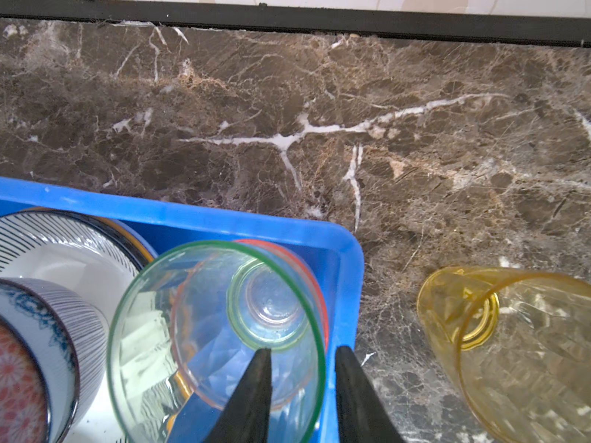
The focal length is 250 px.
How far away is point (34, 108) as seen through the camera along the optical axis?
0.261 meters

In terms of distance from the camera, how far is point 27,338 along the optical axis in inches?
5.20

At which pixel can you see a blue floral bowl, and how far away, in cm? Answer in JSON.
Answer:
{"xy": [64, 318], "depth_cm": 15.3}

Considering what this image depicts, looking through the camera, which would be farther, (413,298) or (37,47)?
(37,47)

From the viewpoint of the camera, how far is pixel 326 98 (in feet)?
0.732

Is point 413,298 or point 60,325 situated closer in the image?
point 60,325

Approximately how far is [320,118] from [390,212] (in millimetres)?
101

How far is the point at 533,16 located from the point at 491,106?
3.86 inches

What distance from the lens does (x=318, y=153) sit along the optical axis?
0.733ft

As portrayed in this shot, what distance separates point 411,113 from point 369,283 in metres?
0.144

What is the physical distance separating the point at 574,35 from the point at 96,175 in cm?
44.9

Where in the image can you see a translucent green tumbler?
[141, 326]

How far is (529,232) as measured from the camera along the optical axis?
7.86 inches

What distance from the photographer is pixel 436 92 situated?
8.30 inches

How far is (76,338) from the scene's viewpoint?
153 mm

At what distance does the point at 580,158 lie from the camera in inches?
7.69

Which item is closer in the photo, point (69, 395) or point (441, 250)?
point (69, 395)

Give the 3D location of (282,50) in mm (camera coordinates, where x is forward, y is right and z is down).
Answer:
(229, -12, -148)

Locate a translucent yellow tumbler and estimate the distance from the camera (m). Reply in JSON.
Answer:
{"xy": [532, 353], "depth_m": 0.198}

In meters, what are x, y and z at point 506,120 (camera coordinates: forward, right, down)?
(0.203, 0.179, -0.080)
